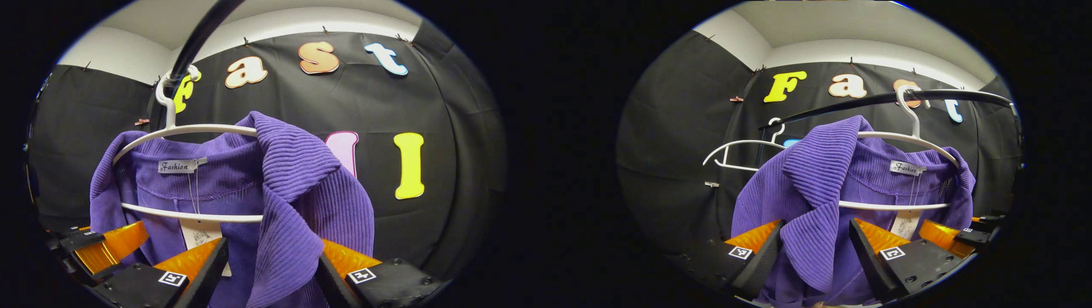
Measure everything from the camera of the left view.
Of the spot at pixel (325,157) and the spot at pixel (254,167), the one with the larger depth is the spot at pixel (254,167).
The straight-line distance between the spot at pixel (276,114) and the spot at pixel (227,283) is 60.6 centimetres.
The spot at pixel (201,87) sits 76.0 centimetres from the camera.
